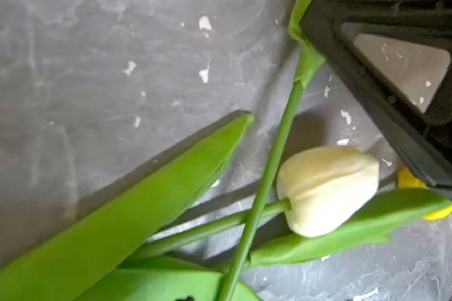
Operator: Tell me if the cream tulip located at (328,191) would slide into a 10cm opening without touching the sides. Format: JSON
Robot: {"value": true}
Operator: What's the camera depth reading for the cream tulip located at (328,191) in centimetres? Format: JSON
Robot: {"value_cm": 14.5}
